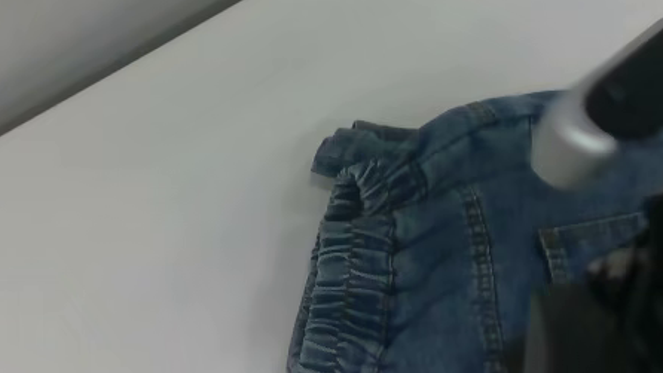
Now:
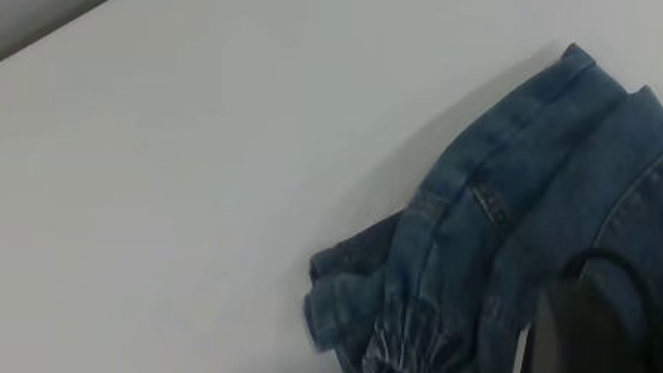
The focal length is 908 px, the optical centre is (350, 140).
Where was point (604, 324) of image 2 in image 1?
on the gripper
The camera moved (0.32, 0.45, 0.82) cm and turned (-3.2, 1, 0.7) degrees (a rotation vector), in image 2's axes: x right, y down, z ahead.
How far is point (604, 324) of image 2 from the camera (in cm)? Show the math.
Same point in image 1: it moves with the camera, so can't triangulate
Depth ~ 11.2 cm
